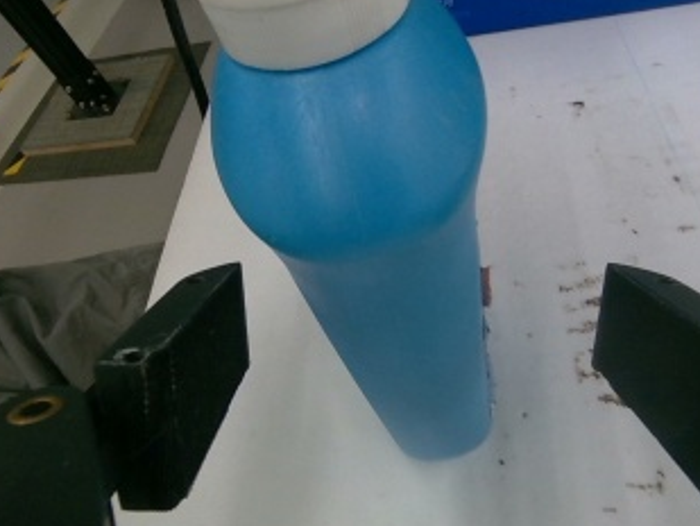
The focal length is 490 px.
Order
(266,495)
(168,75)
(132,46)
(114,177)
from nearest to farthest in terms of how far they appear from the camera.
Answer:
(266,495)
(114,177)
(168,75)
(132,46)

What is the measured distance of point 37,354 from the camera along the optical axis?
37.7 centimetres

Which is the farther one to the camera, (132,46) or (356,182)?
(132,46)

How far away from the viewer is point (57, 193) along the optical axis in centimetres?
128.9

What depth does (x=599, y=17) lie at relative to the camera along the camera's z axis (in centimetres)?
33.1

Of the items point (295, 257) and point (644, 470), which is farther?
point (644, 470)

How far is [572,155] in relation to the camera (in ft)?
0.886

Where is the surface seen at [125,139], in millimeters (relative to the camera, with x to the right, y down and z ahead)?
(-585, -324, 1319)

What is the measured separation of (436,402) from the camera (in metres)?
0.138

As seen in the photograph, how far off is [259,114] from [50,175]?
1.493 meters

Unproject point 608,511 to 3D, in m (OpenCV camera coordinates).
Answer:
(0.095, 0.091, 0.174)

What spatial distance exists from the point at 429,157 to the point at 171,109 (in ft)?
4.780

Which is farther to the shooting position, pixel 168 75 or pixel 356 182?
pixel 168 75

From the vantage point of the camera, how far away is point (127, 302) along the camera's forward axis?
39.6 centimetres

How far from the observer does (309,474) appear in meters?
0.209

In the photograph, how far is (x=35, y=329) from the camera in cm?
38.0

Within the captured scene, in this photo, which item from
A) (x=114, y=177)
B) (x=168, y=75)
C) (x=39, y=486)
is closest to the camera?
(x=39, y=486)

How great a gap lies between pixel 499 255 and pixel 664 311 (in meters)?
0.169

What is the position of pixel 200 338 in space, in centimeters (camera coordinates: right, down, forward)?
(-2.4, 1.2, 8.1)

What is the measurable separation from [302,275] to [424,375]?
48 millimetres

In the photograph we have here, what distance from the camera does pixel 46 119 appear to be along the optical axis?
4.743ft

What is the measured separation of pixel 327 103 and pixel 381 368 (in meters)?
0.069

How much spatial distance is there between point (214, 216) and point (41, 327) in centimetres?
18.2
